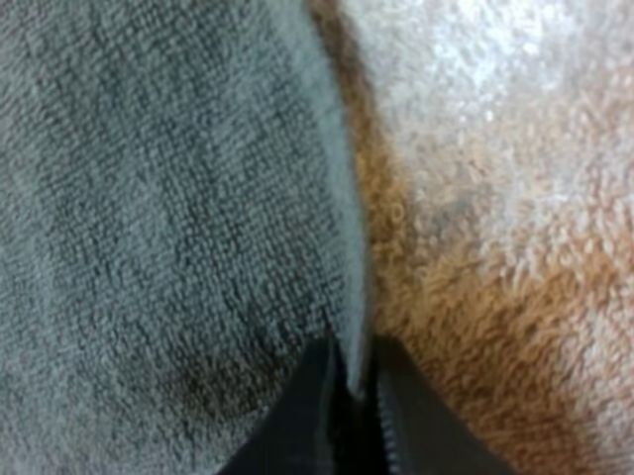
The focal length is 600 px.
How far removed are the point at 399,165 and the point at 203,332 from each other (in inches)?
2.33

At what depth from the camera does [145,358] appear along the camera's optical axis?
0.15 meters

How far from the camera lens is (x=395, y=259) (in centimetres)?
12.1

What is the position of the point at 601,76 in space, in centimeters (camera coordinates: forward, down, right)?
(10.5, -2.9, 4.8)

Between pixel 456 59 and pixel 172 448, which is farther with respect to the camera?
pixel 172 448

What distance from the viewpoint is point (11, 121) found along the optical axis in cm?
14.4

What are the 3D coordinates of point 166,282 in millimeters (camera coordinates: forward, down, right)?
(140, 8, -36)

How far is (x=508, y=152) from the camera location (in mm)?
112

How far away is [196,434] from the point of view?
5.75 inches

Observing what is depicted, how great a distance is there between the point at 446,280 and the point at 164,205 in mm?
65

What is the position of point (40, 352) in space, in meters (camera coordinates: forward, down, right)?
(0.158, 0.028, -0.074)

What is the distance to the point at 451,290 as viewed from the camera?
0.388 feet

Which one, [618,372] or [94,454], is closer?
[618,372]

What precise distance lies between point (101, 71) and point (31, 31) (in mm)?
20

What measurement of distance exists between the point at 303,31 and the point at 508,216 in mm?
54

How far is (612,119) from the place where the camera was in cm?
10.5

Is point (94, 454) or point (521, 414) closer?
point (521, 414)

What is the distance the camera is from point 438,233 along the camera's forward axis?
118 millimetres

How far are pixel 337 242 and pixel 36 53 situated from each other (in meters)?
0.08

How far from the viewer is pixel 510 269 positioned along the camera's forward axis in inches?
4.48

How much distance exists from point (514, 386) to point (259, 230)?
0.199 ft
